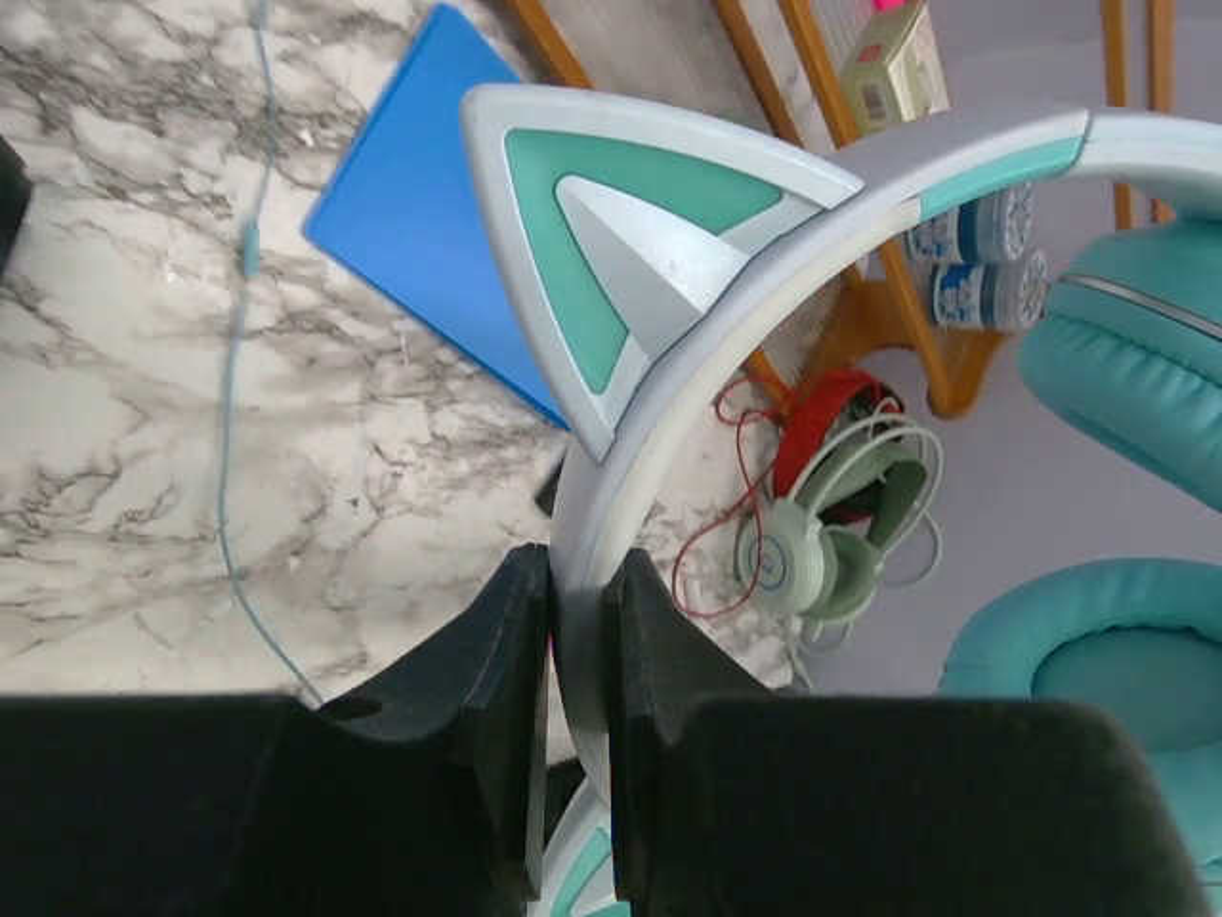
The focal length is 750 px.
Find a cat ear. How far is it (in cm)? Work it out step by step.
Location: (625, 205)
Edges: (484, 86), (711, 304)
Span in the image = √((711 − 484)² + (304 − 86)²) = 315 px
True span ≈ 4.3 cm
Depth = focal length × true span / span in the image = 750 × 4.3 / 315 = 10.2 cm
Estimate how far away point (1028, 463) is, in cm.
76.7
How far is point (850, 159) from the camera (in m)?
0.11
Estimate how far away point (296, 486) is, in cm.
40.5
